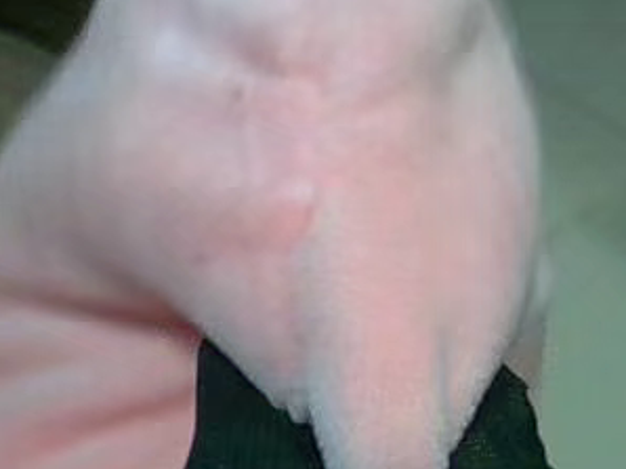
The pillow @ (267, 202) appears at a camera distance of 84 millimeters.
The surface at (471, 49) lies at roughly 104 millimeters from the camera.
The surface at (404, 150) has a depth from the camera of 88 millimeters.
